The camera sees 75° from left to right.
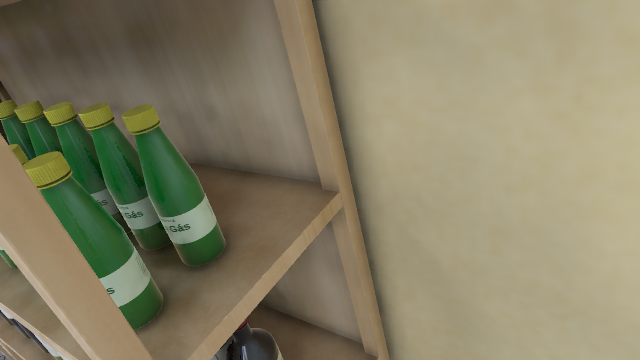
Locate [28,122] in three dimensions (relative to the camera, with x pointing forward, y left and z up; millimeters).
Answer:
(565, 397, 78)

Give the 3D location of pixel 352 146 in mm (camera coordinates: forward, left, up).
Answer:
(558, -44, 45)

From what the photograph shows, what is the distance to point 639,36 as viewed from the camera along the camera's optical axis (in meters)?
0.331

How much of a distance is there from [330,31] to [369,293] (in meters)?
0.411

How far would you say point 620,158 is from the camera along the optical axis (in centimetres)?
38.7

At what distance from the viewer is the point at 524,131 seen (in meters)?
0.422

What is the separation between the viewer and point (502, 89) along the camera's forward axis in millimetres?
411

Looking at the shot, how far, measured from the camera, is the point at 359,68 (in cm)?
48.6

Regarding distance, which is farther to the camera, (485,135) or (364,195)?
(364,195)

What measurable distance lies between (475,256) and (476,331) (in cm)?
15.3

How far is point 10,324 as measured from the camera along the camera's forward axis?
1036 mm

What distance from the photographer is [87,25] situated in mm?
694

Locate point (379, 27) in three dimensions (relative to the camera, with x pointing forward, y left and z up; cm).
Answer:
(44.5, -6.4, 16.4)

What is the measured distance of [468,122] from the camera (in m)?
0.449

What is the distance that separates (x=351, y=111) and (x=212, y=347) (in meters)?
0.314

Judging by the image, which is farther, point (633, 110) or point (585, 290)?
point (585, 290)

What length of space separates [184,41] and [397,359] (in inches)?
26.18

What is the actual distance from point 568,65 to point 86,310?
1.441 feet

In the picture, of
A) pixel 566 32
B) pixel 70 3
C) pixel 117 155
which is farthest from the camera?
pixel 70 3

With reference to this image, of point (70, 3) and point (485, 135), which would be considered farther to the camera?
point (70, 3)

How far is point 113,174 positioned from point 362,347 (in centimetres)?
53.1

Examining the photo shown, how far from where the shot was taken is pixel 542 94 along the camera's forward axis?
15.49 inches

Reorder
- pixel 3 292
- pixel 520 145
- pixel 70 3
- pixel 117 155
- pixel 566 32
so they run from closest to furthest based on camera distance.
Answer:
pixel 566 32
pixel 520 145
pixel 117 155
pixel 3 292
pixel 70 3
